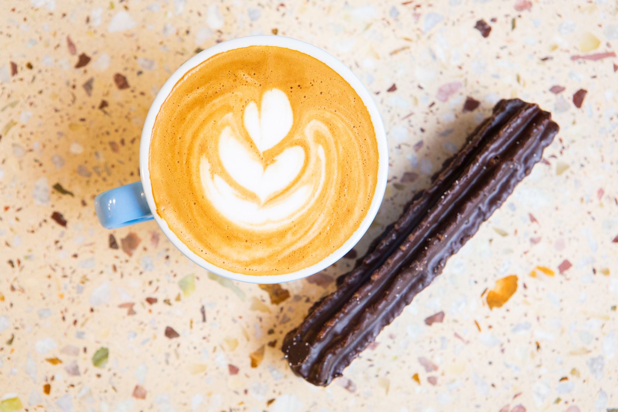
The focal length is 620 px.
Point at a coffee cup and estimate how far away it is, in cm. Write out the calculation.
Location: (146, 203)
Edges: (99, 218), (378, 117)
Apparent size = sqrt((378 - 99)^2 + (218 - 117)^2) = 297 px
Physical size ≈ 11.2 cm
Depth = focal length * physical size / apparent size = 620 * 11.2 / 297 = 23.4 cm
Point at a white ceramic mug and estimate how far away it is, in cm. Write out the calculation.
Location: (141, 191)
Edges: (97, 213), (378, 114)
Apparent size = sqrt((378 - 97)^2 + (213 - 114)^2) = 298 px
Physical size ≈ 11.2 cm
Depth = focal length * physical size / apparent size = 620 * 11.2 / 298 = 23.3 cm
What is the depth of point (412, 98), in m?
0.28
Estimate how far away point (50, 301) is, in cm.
28.2
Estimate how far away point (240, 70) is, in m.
0.23
